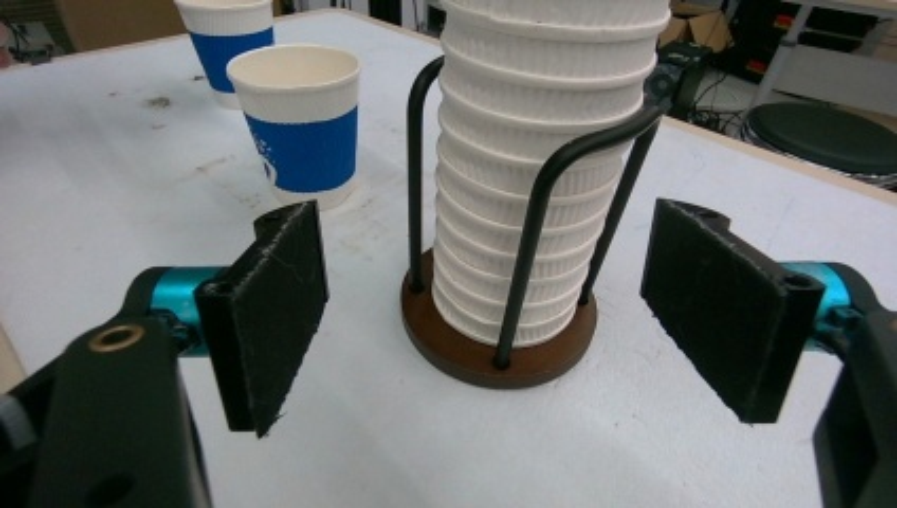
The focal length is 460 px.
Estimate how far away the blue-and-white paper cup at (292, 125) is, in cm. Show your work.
Actual size ≈ 6.4 cm
Opposite edges: (249, 124), (356, 128)
Size in pixels = √((356 − 249)² + (128 − 124)²) = 107 px
Depth = focal length × actual size / size in pixels = 460 × 6.4 / 107 = 27.5 cm
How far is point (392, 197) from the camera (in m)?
0.336
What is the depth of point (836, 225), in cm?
33.8
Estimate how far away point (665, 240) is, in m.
0.101
